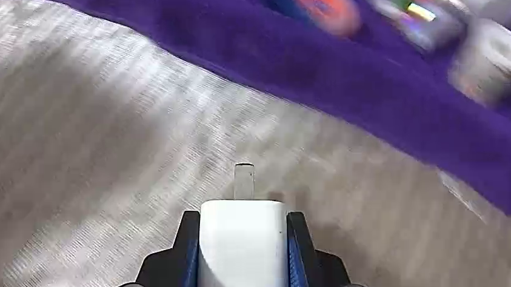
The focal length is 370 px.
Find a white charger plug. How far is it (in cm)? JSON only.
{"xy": [243, 251], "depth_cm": 9.8}
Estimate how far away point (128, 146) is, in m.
0.156
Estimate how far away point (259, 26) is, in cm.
14.1
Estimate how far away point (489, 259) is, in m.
0.123
